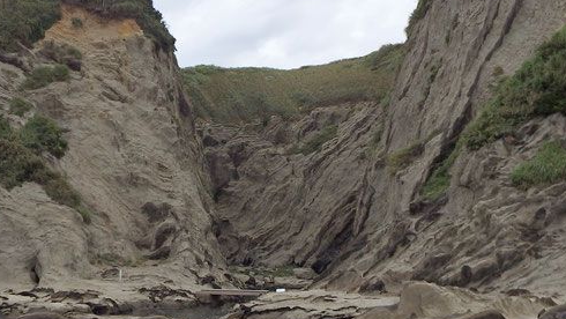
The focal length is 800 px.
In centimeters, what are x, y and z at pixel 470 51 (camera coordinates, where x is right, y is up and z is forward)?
(630, 364, 2771)

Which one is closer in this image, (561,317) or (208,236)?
(561,317)

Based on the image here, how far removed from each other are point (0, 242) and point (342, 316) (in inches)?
500

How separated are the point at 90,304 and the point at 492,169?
34.5 feet

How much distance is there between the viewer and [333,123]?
5103 centimetres

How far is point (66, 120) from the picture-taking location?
32.7 m

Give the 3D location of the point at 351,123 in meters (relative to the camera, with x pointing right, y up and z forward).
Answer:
(4.02, 2.15, 47.91)

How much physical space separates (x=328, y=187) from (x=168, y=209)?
40.6 ft

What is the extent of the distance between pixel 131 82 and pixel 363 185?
1200cm

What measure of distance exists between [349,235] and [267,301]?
18.2 metres

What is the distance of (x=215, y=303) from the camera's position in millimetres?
23934

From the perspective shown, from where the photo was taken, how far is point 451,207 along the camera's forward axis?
21.9m

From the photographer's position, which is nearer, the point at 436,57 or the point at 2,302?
the point at 2,302

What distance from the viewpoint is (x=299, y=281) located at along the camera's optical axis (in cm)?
3315

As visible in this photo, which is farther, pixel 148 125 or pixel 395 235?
pixel 148 125

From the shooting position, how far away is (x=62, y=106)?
108ft

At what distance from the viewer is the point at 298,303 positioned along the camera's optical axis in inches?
740

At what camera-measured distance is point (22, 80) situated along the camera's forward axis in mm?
33452

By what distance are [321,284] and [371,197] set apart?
20.4ft

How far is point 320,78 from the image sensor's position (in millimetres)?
64798

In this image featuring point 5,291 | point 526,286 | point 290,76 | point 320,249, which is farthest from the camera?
point 290,76

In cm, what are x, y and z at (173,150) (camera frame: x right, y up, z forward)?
(-507, 40, 3705)

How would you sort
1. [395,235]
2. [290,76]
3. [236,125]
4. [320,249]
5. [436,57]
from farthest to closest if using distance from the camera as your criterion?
[290,76] → [236,125] → [320,249] → [436,57] → [395,235]
